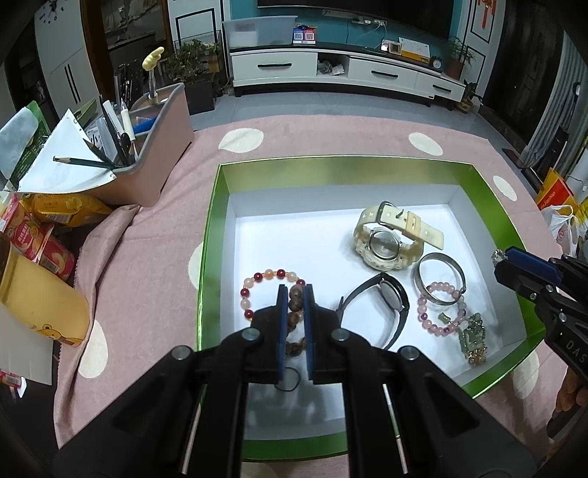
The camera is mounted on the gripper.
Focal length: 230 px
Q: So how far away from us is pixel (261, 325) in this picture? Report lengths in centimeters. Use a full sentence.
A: Pixel (261, 325) sits 8.8 cm from the camera.
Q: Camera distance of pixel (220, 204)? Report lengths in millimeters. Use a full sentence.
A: From where the picture was taken, pixel (220, 204) is about 171 mm away.
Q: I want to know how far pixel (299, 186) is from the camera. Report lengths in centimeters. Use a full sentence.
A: Pixel (299, 186) lies at roughly 20.6 cm from the camera.
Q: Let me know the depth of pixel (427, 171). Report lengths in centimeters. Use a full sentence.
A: Seen from the camera, pixel (427, 171) lies at a depth of 20.2 cm.
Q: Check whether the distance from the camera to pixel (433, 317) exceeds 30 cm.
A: no
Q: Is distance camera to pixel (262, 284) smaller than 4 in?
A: no
